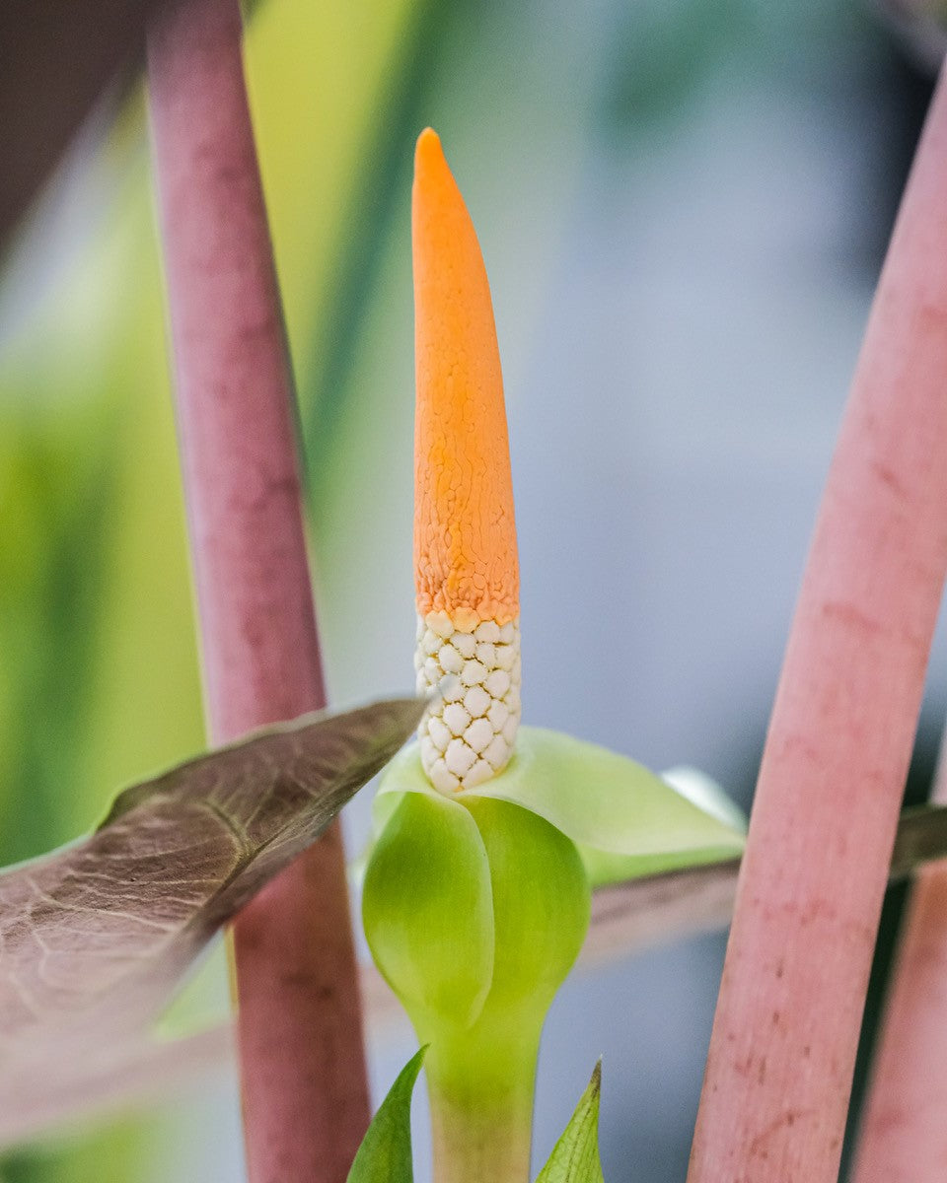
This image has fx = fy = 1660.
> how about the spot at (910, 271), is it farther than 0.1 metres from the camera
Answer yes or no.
Yes.
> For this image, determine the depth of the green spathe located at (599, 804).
The green spathe located at (599, 804) sits about 0.204 metres away.
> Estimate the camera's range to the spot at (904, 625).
Roughly 0.197 metres.
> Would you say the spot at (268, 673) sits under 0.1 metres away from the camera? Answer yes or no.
No.
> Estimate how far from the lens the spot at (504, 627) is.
About 0.197 metres.
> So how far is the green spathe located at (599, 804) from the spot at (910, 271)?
That's roughly 0.076 metres.
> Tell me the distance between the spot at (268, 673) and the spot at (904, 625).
Somewhere around 0.083 metres.
